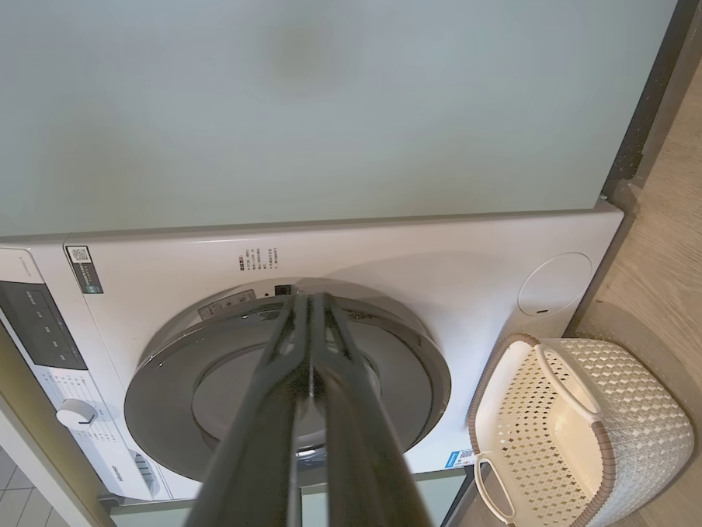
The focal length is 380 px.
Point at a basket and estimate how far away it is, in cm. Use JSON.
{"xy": [634, 436], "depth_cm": 39.1}
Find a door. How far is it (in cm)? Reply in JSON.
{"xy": [169, 396], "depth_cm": 50.3}
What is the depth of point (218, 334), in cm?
44.1
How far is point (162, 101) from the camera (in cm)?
34.2
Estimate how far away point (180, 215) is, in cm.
40.2
